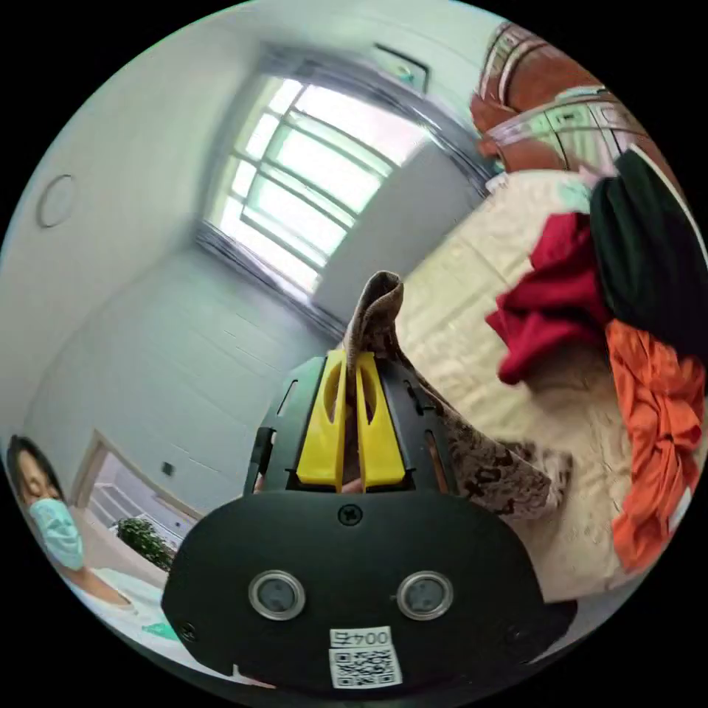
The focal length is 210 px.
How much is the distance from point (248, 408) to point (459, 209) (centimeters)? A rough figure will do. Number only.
342
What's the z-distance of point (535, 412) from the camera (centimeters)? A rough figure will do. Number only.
41
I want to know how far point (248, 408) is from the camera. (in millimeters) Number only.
2315
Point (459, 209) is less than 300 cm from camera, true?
yes
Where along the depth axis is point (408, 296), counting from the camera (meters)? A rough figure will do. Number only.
1.63
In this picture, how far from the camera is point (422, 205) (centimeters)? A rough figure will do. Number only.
185
